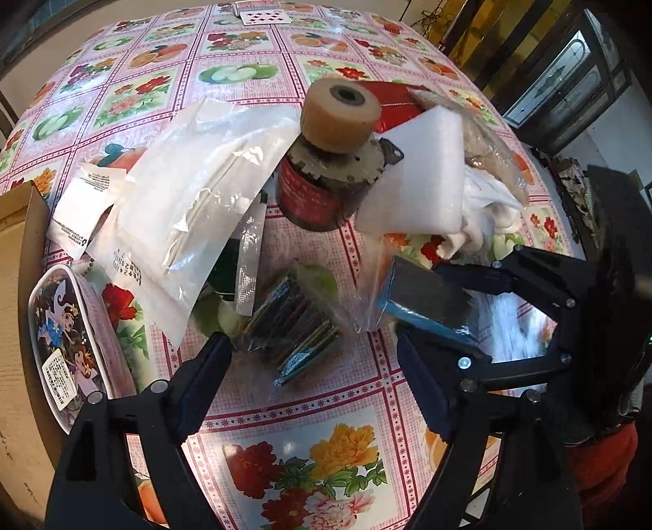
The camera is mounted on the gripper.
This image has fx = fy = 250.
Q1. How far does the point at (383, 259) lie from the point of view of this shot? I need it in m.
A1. 0.170 metres

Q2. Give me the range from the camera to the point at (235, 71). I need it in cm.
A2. 20.7 centimetres

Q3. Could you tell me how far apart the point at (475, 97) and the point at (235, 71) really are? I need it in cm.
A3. 41.2 centimetres

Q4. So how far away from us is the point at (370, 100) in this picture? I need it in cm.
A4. 9.0 centimetres

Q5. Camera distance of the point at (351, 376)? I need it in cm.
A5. 13.9 centimetres

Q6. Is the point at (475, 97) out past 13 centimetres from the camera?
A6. Yes

